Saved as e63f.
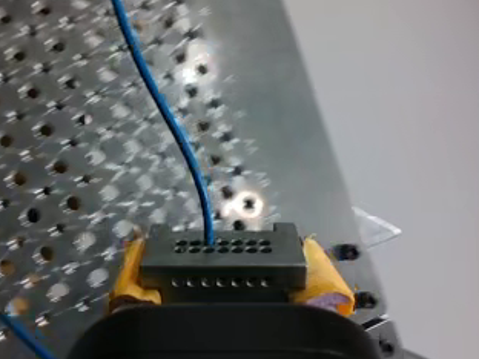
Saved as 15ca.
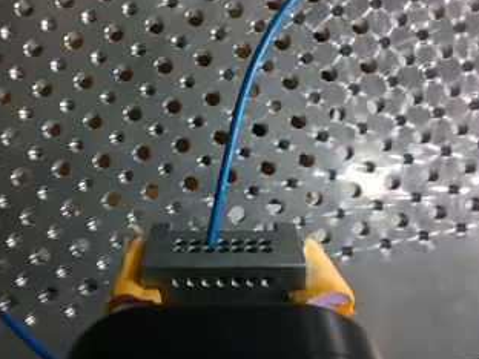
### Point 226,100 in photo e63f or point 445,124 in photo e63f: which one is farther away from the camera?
point 445,124 in photo e63f

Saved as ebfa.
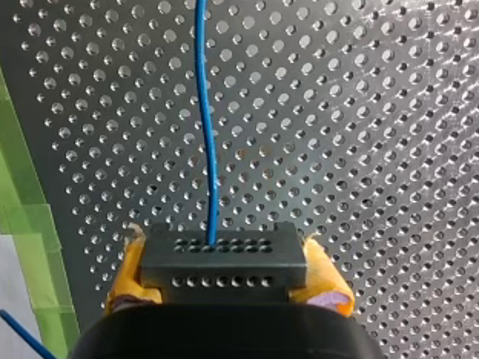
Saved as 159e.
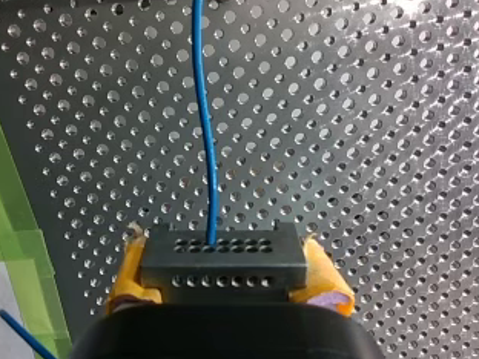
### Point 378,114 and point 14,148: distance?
0.293 m

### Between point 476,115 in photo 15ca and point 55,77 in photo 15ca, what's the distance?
0.212 m

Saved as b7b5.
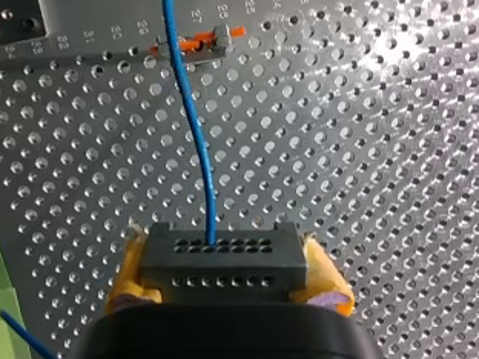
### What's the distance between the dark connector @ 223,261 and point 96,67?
0.273 m

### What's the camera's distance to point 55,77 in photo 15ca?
0.224 m

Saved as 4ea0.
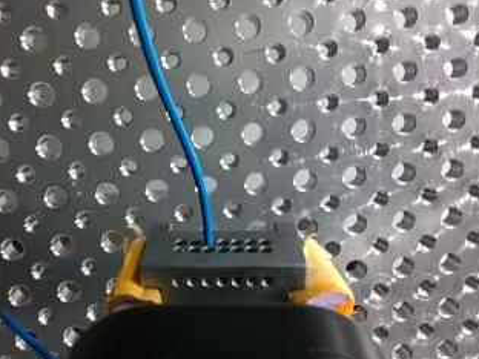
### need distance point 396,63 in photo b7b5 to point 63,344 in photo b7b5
0.360 m

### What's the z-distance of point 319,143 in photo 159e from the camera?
0.379 m

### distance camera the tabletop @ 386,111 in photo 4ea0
0.188 m

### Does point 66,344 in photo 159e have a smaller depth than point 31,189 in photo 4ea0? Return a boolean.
false

